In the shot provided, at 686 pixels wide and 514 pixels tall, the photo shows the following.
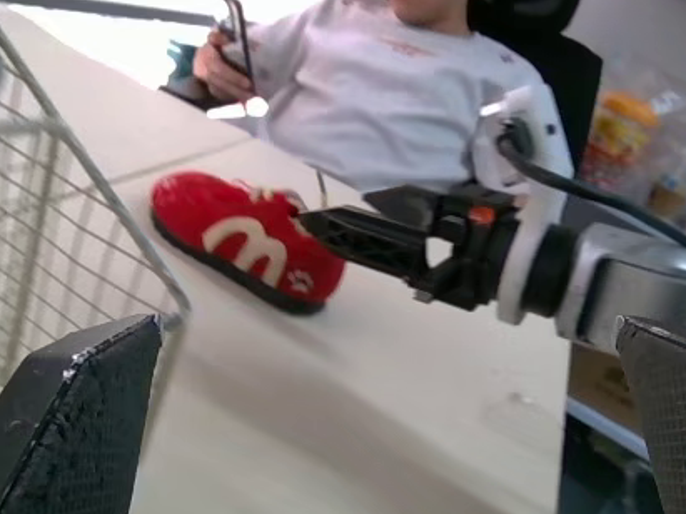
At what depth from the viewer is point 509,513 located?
36.3 cm

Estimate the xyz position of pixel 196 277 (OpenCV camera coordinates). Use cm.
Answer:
(-10.0, 1.4, 44.7)

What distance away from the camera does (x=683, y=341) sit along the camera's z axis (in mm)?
86

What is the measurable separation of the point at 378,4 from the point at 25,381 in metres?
1.148

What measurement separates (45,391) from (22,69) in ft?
0.605

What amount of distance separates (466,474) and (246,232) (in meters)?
0.210

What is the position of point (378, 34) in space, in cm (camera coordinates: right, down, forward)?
(5.7, -36.3, 109.2)

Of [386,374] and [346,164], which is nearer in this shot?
[386,374]

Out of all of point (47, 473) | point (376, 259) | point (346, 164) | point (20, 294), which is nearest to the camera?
point (47, 473)

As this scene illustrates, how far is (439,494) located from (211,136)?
1.558 ft

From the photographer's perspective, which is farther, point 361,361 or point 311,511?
point 361,361

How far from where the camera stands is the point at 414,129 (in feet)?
3.392

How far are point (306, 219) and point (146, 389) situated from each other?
27.4 cm

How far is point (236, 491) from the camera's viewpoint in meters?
0.299

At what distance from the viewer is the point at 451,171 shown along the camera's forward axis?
3.477 feet

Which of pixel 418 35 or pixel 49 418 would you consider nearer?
pixel 49 418

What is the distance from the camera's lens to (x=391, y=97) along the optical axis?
3.409ft

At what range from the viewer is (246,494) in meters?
0.299

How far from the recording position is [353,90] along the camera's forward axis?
1.055 meters

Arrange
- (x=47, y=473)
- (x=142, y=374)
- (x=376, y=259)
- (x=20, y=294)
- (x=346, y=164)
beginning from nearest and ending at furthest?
(x=47, y=473) < (x=142, y=374) < (x=20, y=294) < (x=376, y=259) < (x=346, y=164)

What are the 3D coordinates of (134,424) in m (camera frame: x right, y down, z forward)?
(-0.028, 0.023, 0.087)

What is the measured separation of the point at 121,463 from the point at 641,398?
0.074 m

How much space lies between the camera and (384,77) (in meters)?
1.049
